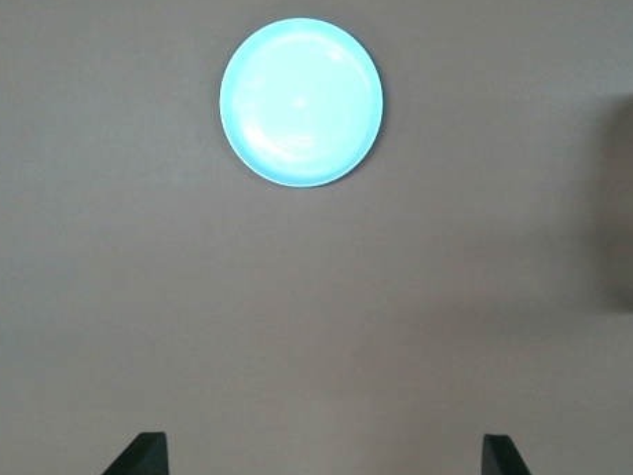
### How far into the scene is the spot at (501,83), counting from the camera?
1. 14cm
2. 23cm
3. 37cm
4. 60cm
4.

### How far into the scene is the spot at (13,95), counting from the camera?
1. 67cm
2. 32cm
1.

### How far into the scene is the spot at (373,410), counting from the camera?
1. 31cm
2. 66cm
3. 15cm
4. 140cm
2.

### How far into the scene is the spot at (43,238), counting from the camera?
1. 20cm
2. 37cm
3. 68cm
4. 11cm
3.

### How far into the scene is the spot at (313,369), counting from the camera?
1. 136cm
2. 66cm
2.

